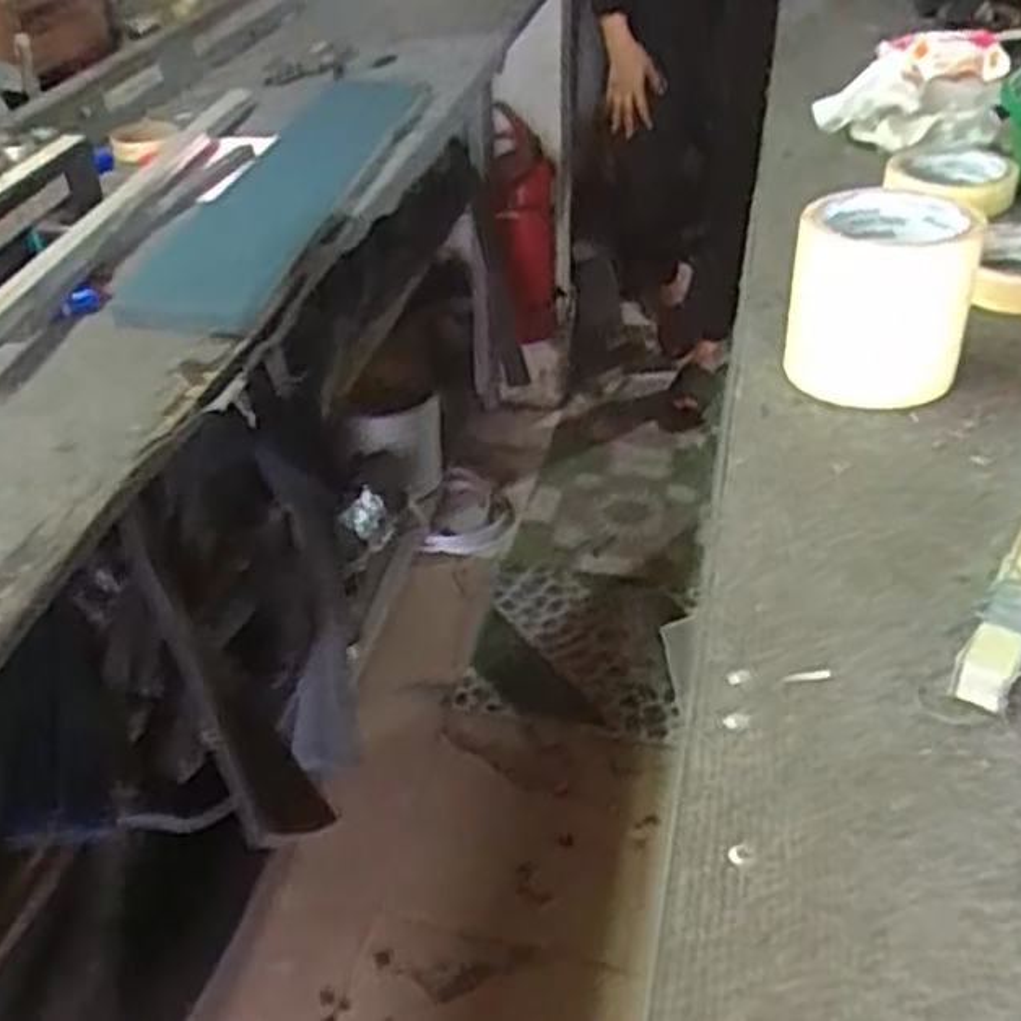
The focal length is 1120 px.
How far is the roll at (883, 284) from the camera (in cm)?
63.8
